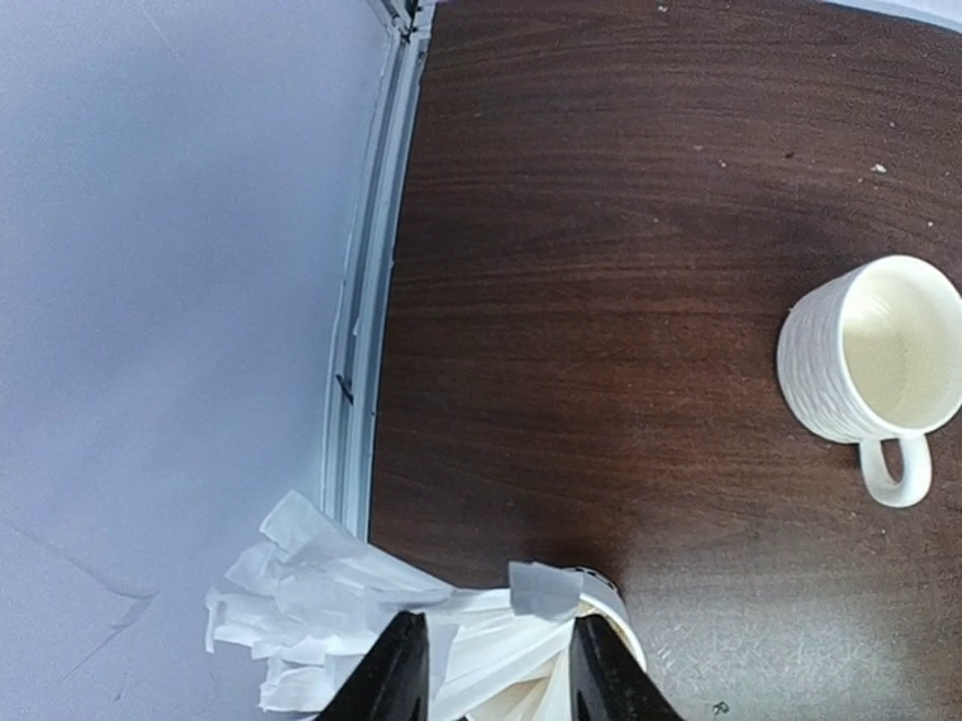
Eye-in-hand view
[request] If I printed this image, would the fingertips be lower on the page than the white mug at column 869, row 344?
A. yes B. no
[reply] A
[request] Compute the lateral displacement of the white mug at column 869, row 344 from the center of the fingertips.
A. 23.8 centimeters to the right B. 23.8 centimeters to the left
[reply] A
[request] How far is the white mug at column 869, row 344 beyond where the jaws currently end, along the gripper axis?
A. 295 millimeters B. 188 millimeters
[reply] B
